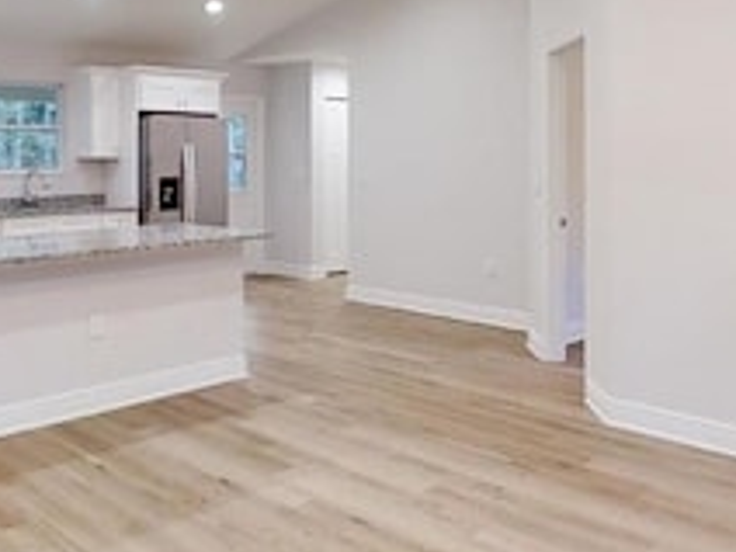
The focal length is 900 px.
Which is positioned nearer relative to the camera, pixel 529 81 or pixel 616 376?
pixel 616 376

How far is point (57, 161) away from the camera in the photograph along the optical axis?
321 inches

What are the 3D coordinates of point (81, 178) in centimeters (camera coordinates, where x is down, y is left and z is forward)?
(-94, 270, 820)

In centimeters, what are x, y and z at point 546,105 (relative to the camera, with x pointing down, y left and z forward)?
(-113, -114, 577)

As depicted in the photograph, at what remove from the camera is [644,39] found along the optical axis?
4258 mm

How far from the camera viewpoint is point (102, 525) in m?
3.32

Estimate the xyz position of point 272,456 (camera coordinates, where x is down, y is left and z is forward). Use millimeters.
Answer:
(768, 434, 4084)

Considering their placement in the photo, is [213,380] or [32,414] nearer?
[32,414]

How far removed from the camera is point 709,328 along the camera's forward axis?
426cm

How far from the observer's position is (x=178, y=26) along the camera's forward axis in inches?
314

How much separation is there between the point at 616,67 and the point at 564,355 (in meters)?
2.29

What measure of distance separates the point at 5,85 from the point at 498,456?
226 inches

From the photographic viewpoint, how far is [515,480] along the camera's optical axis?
389 cm

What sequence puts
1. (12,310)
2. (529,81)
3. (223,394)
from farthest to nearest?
1. (529,81)
2. (223,394)
3. (12,310)

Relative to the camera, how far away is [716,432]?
4293 millimetres

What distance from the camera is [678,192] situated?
426 centimetres

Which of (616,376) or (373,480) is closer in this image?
(373,480)

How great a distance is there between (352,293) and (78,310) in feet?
12.6

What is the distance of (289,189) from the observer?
950 centimetres

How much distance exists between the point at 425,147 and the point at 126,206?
2859 mm

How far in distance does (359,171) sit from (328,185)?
4.83 ft

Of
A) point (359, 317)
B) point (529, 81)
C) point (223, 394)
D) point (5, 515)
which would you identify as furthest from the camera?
point (359, 317)

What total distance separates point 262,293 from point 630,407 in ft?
15.0
